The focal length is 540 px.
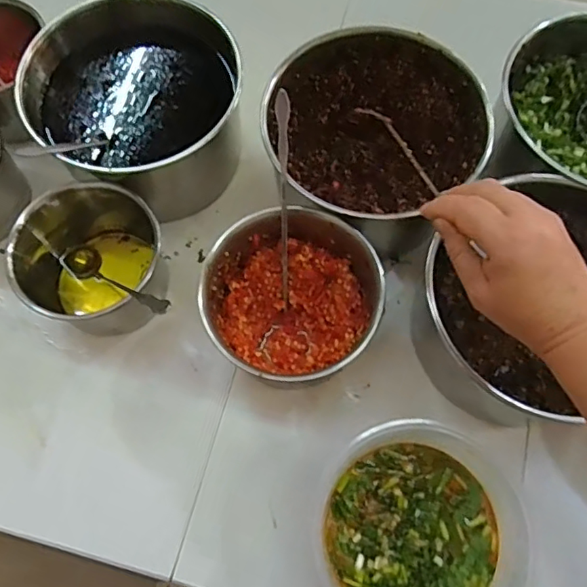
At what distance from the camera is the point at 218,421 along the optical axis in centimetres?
53.9

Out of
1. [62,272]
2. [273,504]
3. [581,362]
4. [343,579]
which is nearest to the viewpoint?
[581,362]

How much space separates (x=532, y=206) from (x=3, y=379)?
51.7cm

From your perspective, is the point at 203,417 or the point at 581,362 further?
the point at 203,417

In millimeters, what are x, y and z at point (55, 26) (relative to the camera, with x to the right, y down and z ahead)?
(-243, -273, 554)

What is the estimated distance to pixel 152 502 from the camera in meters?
0.513

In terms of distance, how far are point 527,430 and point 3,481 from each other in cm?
50.4

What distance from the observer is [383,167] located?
0.619 m

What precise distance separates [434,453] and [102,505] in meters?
0.310

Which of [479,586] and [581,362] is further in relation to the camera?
[479,586]

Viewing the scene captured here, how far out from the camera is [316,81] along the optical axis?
22.83 inches

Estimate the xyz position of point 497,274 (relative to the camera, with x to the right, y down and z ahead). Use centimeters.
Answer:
(12.9, -1.2, 34.2)

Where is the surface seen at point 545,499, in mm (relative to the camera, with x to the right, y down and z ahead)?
(241, 197, 519)

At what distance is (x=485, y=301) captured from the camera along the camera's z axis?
359 millimetres

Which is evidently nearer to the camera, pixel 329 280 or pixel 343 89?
pixel 329 280

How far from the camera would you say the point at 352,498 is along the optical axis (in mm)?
453

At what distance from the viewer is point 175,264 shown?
1.966 ft

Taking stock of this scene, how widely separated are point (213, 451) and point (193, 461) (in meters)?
0.021

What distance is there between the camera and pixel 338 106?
0.599 meters

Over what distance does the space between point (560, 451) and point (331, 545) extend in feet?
0.801

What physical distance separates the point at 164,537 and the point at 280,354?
0.199 meters

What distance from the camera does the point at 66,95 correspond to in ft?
1.904

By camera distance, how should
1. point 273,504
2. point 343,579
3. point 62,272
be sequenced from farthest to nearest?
point 62,272
point 273,504
point 343,579
